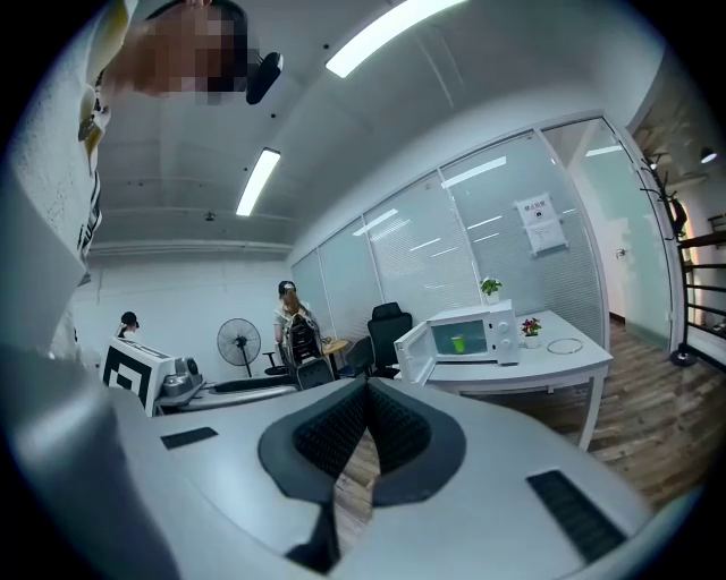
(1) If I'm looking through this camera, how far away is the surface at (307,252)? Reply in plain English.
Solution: In this image, the depth of the surface at (307,252) is roughly 3.26 m.
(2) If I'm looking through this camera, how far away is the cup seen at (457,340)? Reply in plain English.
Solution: In this image, the depth of the cup seen at (457,340) is roughly 0.85 m.
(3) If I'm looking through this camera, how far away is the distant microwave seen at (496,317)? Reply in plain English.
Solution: In this image, the depth of the distant microwave seen at (496,317) is roughly 0.66 m.
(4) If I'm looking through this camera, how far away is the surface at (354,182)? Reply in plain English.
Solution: In this image, the depth of the surface at (354,182) is roughly 2.39 m.
